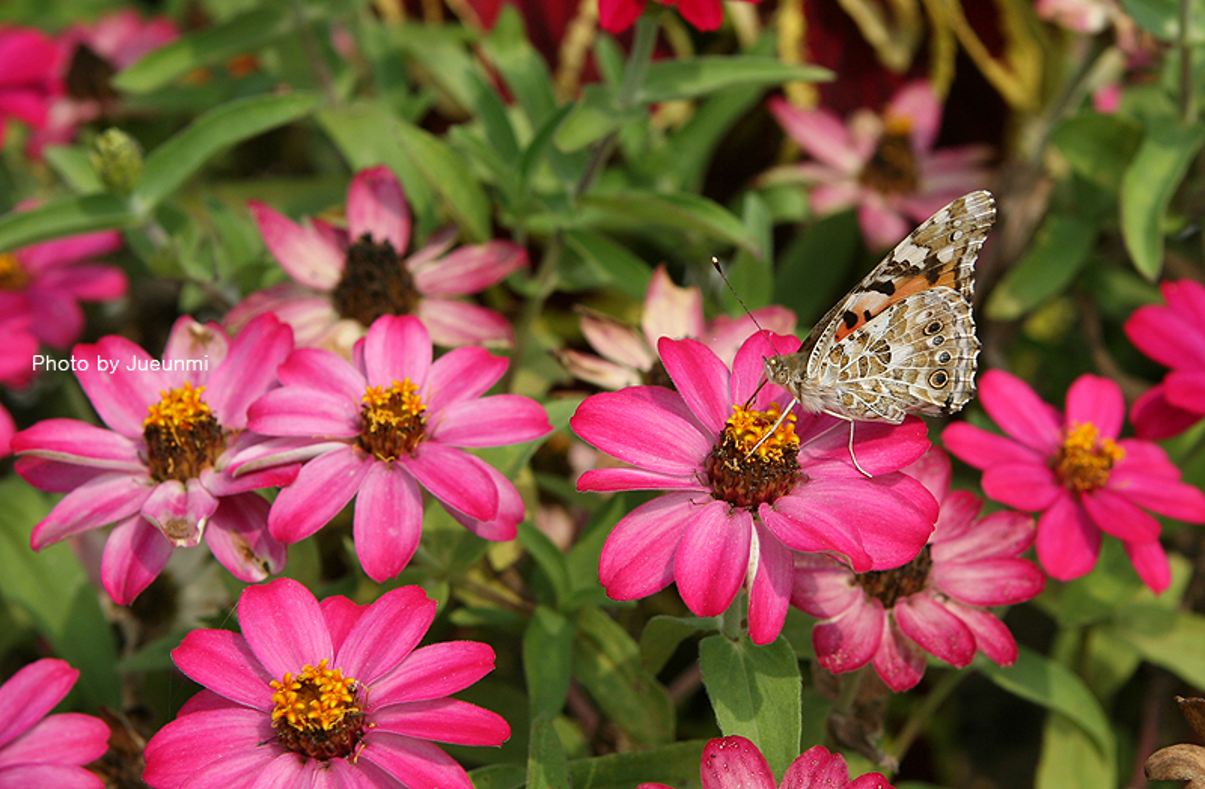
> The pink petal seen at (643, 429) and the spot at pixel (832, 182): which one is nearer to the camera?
The pink petal seen at (643, 429)
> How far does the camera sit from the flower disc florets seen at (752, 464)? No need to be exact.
21 cm
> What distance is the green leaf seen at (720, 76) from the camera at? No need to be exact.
28 cm
